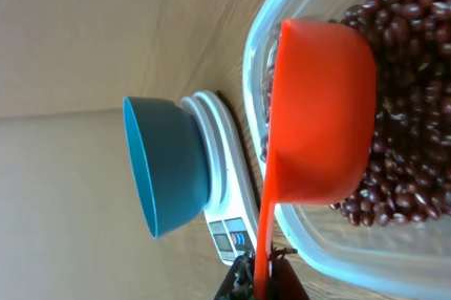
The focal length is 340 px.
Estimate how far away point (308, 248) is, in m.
0.147
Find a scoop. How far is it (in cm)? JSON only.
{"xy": [323, 89], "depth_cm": 9.0}
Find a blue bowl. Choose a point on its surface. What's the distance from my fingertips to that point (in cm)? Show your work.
Where the fingertips would meet: pixel (270, 274), depth: about 9.5 cm
Blue bowl: pixel (167, 155), depth: about 33.1 cm
Forward = object depth - fingertip depth = 33.1 - 9.5 = 23.6 cm
Right of the fingertips: about -10.1 cm
Down from the fingertips: about -2.9 cm
Distance = sqrt(forward^2 + right^2 + down^2) = sqrt(23.6^2 + (-10.1)^2 + (-2.9)^2) = 25.8 cm
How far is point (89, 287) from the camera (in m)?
1.022
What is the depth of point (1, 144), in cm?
92.0
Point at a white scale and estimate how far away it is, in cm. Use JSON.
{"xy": [230, 209], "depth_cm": 38.5}
